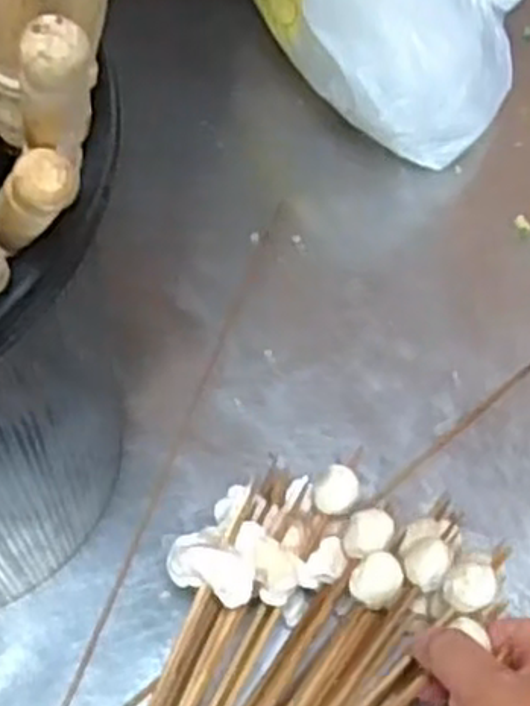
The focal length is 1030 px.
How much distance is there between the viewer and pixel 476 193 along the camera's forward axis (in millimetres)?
705

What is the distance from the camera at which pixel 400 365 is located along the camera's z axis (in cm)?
63.2

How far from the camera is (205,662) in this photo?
0.49 m

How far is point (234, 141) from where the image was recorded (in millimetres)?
726

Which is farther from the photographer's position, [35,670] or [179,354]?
[179,354]

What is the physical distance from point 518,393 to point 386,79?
0.21m

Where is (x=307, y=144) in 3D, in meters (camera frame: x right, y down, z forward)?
(0.030, -0.145, 0.725)

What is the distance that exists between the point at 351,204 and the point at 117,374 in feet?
0.66

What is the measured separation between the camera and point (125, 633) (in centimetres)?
54.4

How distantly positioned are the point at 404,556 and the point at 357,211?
0.910 ft

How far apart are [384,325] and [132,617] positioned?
9.30 inches

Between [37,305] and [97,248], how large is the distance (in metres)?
0.34

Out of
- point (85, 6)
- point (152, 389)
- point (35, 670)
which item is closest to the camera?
point (85, 6)

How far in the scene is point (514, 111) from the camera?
744 mm

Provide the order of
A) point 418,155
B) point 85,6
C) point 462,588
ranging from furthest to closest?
1. point 418,155
2. point 462,588
3. point 85,6

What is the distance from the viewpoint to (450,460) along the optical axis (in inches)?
23.61

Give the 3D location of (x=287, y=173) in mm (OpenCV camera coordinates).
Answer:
(16, -122, 710)

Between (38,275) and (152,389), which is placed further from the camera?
(152,389)

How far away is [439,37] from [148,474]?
32.9 centimetres

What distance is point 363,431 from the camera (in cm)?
60.8

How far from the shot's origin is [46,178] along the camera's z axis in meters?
0.27

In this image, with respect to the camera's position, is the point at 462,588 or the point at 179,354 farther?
the point at 179,354

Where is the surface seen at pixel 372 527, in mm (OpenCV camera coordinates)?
(53, 86, 507)
